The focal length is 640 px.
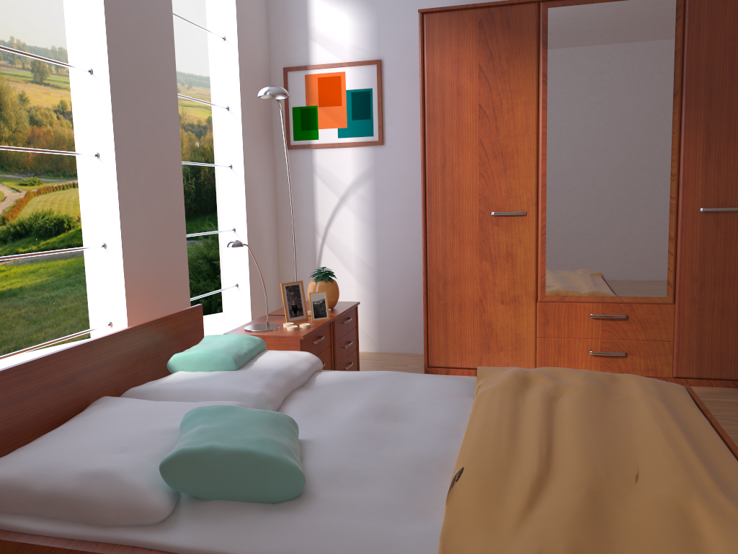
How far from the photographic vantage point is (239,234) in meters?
3.83

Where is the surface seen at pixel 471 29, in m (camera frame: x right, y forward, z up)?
(0.54, 3.35, 1.29)

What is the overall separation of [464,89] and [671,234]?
1.29 metres

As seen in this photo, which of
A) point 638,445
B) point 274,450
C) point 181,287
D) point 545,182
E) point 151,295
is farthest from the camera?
point 545,182

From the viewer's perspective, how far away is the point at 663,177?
3.20 m

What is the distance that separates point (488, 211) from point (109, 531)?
255 centimetres

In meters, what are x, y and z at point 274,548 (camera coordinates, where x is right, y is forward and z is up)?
(-0.19, 1.31, -0.56)

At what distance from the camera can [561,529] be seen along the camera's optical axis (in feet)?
4.16

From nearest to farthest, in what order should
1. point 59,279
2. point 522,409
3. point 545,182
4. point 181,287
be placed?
point 522,409, point 181,287, point 545,182, point 59,279

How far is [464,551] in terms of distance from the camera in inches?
48.6

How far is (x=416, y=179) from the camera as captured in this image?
13.1 feet

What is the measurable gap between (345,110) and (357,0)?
2.18ft

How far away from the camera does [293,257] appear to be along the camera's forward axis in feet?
14.0

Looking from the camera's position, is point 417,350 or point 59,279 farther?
point 59,279

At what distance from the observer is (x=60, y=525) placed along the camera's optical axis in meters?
1.43

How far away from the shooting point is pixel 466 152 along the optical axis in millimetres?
3434

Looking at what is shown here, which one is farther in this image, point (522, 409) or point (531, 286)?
point (531, 286)

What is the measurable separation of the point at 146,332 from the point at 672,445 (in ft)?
5.96

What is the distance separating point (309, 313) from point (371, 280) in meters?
0.98

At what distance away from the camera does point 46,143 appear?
15.3 feet

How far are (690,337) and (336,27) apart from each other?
8.93 feet

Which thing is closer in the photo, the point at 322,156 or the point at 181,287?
the point at 181,287

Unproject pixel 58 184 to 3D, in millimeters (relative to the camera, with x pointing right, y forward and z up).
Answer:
(-2308, 4744, 687)
